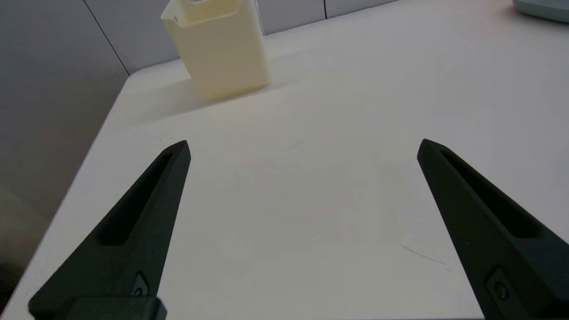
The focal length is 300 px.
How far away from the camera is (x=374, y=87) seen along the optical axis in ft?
1.246

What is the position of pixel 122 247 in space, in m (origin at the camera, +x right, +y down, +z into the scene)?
(-0.039, 0.021, 0.072)

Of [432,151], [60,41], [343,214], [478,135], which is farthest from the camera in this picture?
[60,41]

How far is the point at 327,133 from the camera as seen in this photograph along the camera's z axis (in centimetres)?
33.4

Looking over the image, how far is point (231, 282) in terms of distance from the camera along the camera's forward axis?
0.233 metres

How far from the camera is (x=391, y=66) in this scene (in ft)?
1.334

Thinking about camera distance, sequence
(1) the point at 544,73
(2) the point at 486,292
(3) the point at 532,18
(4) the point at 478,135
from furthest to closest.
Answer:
1. (3) the point at 532,18
2. (1) the point at 544,73
3. (4) the point at 478,135
4. (2) the point at 486,292

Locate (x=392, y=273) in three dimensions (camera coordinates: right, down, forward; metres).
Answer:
(0.076, 0.080, 0.213)

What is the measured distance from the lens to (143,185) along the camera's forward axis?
94 millimetres

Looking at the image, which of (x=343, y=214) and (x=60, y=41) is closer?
(x=343, y=214)

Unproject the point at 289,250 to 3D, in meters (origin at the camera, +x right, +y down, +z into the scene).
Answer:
(0.004, 0.072, 0.243)

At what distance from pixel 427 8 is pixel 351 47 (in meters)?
0.173

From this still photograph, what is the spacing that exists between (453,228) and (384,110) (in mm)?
264

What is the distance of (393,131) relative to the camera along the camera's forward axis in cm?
31.6

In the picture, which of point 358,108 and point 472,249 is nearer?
point 472,249

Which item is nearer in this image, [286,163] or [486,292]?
[486,292]

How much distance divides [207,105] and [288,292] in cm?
29.9

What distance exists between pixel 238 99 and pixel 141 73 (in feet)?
0.866

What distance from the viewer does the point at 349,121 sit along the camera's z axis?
0.342m

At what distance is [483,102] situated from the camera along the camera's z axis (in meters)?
0.318

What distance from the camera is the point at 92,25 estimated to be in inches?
20.63

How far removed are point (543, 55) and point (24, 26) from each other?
0.759m

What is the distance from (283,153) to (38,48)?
511 millimetres
